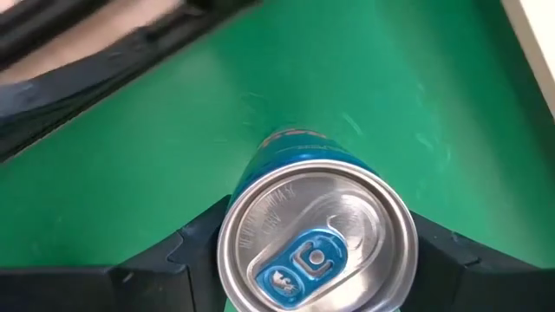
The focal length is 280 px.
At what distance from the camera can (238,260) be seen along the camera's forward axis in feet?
0.240

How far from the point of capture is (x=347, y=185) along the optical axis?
0.073 metres

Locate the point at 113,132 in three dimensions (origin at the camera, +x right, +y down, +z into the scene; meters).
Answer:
(-0.135, -0.022, 0.226)

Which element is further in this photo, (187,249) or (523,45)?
(523,45)

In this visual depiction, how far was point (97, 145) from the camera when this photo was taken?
0.227 metres

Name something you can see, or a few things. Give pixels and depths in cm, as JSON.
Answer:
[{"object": "silver canned beverage", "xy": [316, 247], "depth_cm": 7.1}]

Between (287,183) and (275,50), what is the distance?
174 mm

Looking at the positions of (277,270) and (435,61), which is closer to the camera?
(277,270)

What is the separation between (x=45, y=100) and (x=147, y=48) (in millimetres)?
72

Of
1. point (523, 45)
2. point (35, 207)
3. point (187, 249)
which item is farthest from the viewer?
point (35, 207)

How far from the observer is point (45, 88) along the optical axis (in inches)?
6.97

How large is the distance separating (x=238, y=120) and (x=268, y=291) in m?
0.173

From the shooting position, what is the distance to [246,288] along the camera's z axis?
73 millimetres

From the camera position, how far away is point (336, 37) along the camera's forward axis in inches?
8.69

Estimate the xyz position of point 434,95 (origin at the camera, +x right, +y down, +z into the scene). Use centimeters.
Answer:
(12.7, -5.2, 23.1)

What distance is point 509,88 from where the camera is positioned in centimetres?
23.2

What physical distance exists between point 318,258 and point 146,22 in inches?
8.83

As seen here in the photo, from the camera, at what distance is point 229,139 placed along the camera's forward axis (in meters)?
0.230
